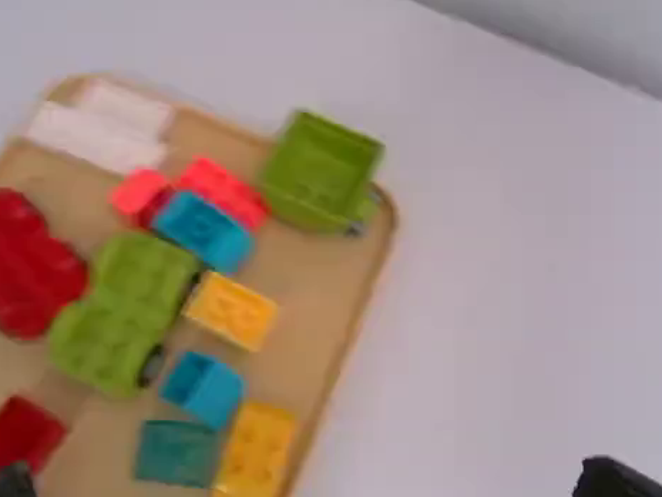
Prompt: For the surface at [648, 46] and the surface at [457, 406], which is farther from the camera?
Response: The surface at [648, 46]

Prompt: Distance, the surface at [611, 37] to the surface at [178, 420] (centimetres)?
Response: 43.8 cm

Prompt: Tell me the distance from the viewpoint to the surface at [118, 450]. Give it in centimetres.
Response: 30.6 cm

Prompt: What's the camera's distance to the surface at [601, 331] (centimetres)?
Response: 37.1 cm

